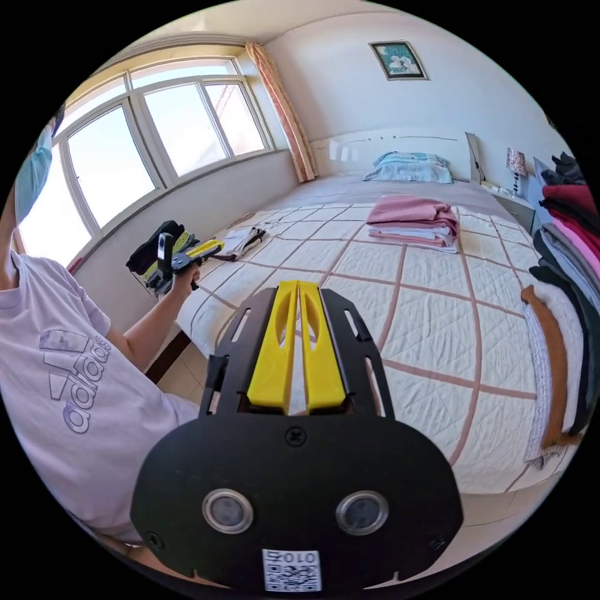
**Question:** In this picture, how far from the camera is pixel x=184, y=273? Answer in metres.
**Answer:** The camera is 0.404 meters from pixel x=184, y=273.

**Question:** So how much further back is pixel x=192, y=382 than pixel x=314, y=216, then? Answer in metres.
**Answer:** About 0.239 meters further away.

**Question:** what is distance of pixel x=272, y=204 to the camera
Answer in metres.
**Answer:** I'd say 1.584 meters.

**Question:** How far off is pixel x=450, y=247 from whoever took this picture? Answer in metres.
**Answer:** Roughly 0.419 meters.

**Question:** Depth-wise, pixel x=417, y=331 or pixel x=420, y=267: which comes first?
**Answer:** Pixel x=417, y=331 is nearer.

